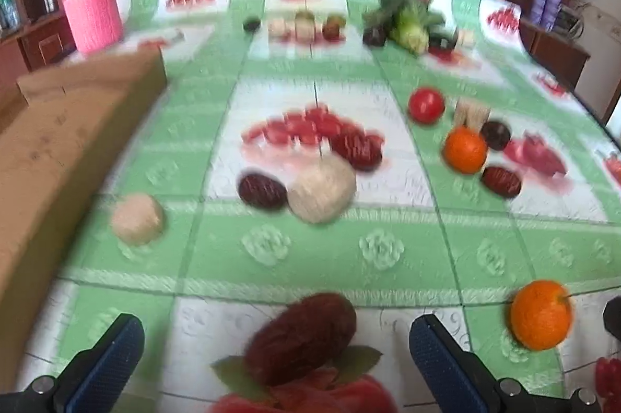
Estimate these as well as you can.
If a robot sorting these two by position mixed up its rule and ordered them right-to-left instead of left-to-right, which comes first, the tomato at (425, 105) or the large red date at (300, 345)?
The tomato
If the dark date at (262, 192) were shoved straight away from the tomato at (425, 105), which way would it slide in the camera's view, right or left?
Left
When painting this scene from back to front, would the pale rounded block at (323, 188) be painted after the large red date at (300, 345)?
No
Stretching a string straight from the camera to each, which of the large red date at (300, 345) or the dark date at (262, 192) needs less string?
The large red date
